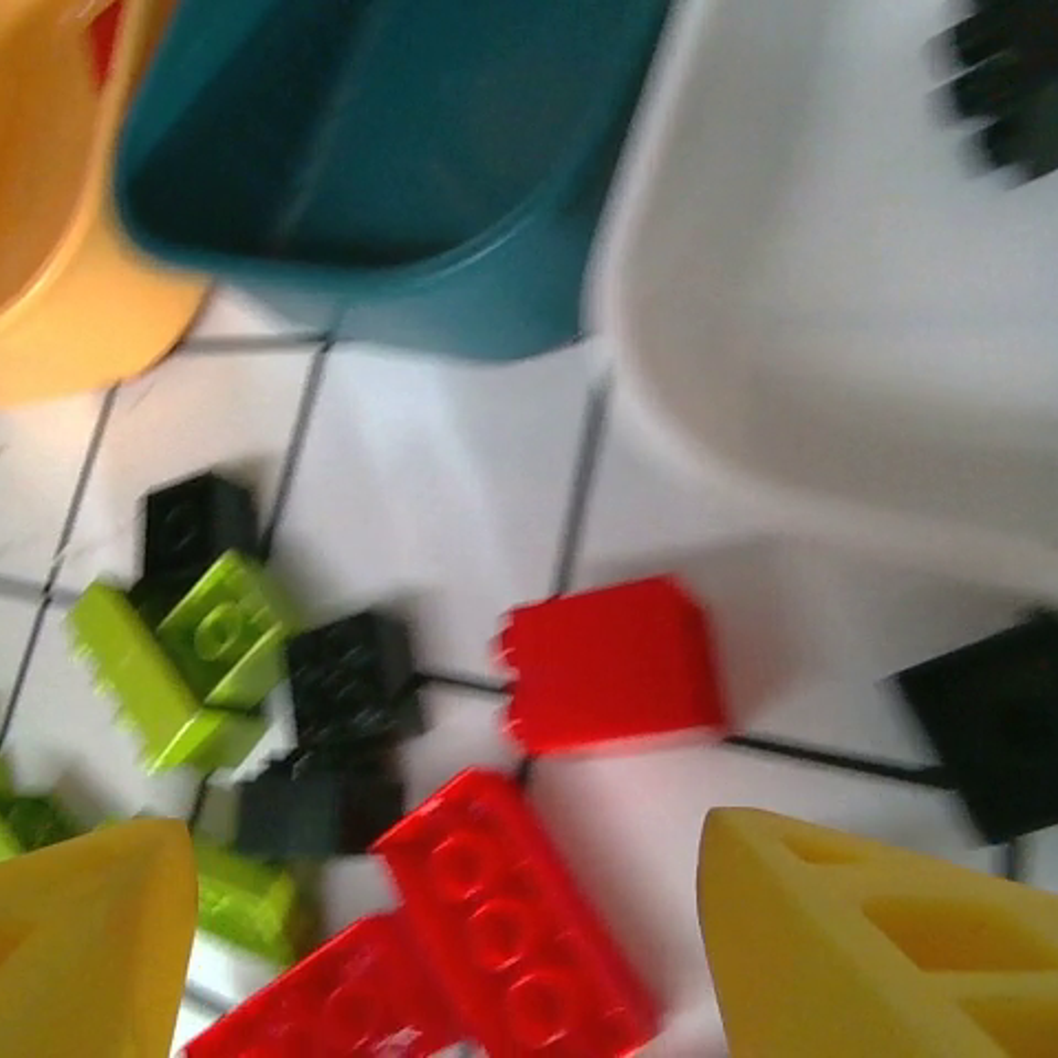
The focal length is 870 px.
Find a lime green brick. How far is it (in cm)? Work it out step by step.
Location: (225, 638)
Edge pixels: (187, 683), (279, 591)
Size in the image = √((279 − 187)² + (683 − 591)²) = 130 px
True size ≈ 3.6 cm
Depth = focal length × true size ÷ size in the image = 870 × 3.6 ÷ 130 = 24.1 cm
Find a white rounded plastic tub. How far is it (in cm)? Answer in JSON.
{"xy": [867, 331], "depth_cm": 19.9}
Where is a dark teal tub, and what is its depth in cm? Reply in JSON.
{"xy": [386, 166], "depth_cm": 29.1}
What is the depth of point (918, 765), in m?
0.173
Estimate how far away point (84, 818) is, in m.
0.280
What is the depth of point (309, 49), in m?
0.300
